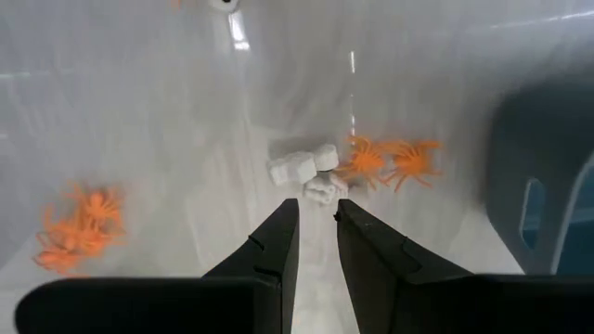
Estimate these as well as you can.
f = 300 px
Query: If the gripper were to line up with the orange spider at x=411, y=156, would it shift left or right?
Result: Right.
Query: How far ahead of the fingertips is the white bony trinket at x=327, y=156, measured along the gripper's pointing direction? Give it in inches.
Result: Approximately 1.7 inches.
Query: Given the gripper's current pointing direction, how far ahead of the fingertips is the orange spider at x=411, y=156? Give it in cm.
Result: Approximately 5.5 centimeters.
